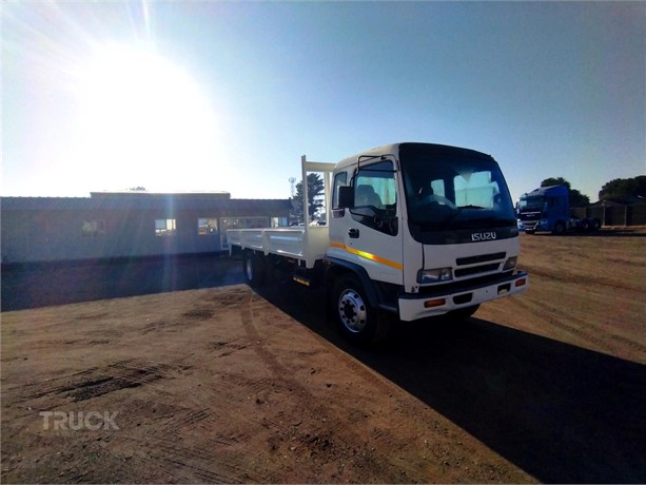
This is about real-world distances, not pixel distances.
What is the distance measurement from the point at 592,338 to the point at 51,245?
22.2 metres

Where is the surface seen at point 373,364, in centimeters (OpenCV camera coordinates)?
(67, 162, 400)

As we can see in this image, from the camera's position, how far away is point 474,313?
590 centimetres

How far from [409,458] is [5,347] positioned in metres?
6.64

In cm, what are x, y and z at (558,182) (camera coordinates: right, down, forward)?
(4024, -1022, 5133)

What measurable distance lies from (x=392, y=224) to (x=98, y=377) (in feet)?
14.1

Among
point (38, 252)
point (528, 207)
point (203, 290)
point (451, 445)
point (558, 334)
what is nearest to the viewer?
point (451, 445)

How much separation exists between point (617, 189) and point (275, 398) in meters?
75.8

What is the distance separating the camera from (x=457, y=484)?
216 cm

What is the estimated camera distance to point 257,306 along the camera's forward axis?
707 centimetres

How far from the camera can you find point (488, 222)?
13.5 ft

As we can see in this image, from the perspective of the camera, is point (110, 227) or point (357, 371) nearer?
point (357, 371)

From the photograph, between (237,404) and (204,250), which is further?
(204,250)

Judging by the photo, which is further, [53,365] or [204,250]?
[204,250]

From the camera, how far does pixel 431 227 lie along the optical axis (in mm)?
3675

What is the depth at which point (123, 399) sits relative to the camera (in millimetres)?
3380

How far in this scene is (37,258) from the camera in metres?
16.1

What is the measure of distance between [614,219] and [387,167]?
39.7 meters

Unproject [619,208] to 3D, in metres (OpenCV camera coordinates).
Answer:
(30.12, -3.50, 30.47)

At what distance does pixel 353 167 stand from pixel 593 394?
3.92 meters

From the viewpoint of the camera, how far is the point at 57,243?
54.0 feet

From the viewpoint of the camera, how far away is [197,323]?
6.02m

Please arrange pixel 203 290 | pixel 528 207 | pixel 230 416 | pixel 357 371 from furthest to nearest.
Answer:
1. pixel 528 207
2. pixel 203 290
3. pixel 357 371
4. pixel 230 416
